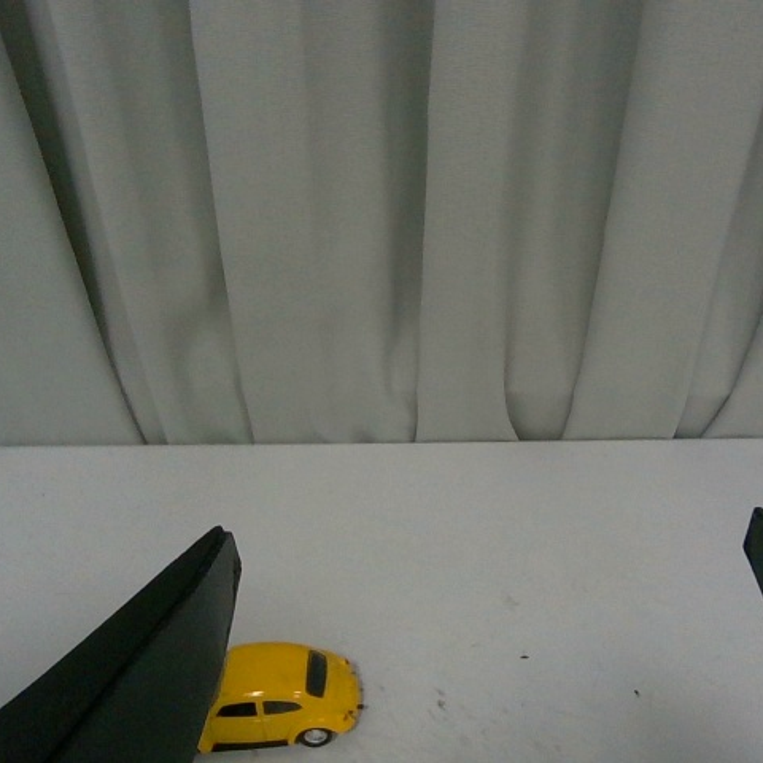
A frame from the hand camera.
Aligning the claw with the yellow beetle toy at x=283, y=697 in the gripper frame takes 0.07m left and 0.21m down.
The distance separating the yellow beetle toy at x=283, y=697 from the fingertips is 0.25m.
